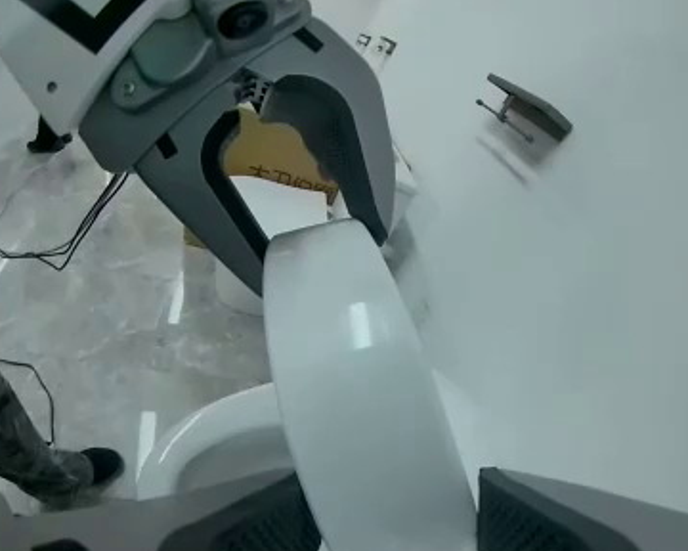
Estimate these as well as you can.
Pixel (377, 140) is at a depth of 0.135 meters.
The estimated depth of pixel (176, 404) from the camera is 0.841 meters.
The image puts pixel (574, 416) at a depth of 0.380 meters.
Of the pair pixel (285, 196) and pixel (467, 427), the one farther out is pixel (285, 196).
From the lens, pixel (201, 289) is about 1.202 meters away.
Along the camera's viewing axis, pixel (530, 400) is 0.474 meters out.
